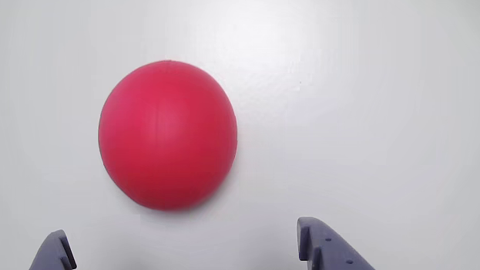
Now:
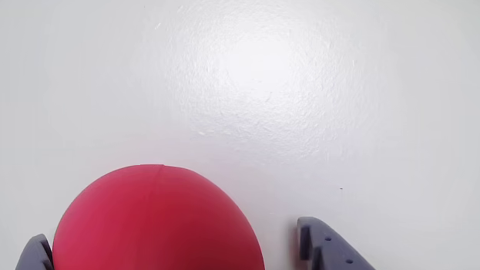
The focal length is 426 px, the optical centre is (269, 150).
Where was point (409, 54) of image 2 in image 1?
[359, 11]
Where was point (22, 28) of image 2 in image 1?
out of view
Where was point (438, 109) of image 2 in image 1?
[380, 48]
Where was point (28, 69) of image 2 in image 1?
[88, 24]
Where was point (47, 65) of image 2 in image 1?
[103, 21]
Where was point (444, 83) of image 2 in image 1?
[385, 31]
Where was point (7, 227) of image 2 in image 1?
[66, 140]
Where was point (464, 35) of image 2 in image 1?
out of view
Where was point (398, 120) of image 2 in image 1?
[351, 55]
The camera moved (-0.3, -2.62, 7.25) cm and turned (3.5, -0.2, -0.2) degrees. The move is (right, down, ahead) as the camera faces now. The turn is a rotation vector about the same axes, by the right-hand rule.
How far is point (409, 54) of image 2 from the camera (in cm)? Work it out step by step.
Same point in image 1: (359, 11)
Lens distortion: too large to triangulate
Depth by eye ≈ 15.3 cm
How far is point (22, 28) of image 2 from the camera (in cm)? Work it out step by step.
Same point in image 1: out of view, so can't triangulate
Depth by eye ≈ 15.0 cm
